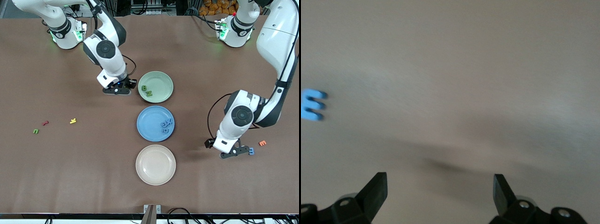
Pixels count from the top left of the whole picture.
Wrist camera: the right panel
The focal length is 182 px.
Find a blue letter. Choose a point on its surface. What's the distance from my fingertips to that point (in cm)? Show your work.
Where the fingertips would meet: pixel (440, 182), depth ≈ 16.4 cm
Blue letter: pixel (312, 104), depth ≈ 21.7 cm
Forward = object depth − fingertip depth = 21.7 − 16.4 = 5.3 cm
Right of the fingertips ≈ -15.8 cm
Down from the fingertips ≈ -7.3 cm
Straight-line distance = √(forward² + right² + down²) = √(5.3² + (-15.8)² + (-7.3)²) = 18.2 cm
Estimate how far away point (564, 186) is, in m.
0.21
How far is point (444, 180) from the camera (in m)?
0.22
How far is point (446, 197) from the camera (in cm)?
22.0
